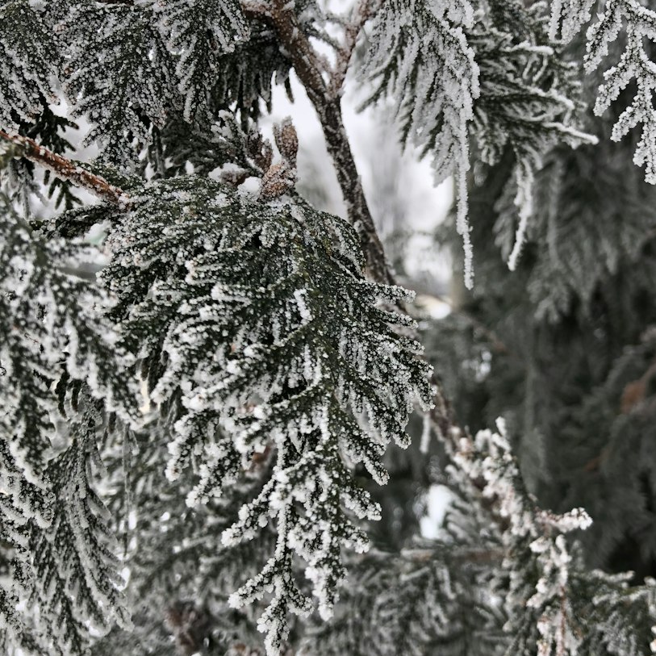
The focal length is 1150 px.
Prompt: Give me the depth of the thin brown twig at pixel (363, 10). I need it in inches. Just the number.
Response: 8.2

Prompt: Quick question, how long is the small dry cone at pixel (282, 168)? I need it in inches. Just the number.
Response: 0.6

